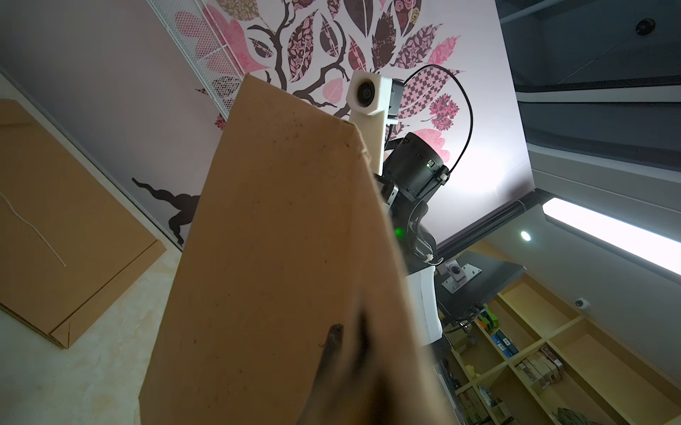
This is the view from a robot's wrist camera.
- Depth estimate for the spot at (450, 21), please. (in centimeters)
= 55
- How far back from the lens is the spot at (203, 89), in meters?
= 0.52
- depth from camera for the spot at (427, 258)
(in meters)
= 0.31
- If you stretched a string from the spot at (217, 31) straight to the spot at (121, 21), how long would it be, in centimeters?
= 17
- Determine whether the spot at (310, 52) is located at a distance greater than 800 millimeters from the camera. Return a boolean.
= False
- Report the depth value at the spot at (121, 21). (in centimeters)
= 45
